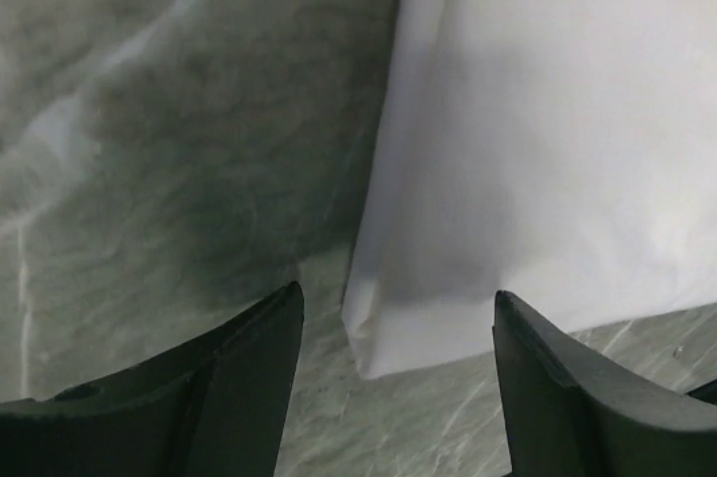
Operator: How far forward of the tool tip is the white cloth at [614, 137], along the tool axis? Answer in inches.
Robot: The remaining forward travel before the fingers are even with the white cloth is 1.5in.
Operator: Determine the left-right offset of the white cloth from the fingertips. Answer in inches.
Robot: The lateral shift required before the jaws line up with the white cloth is 2.4in right.
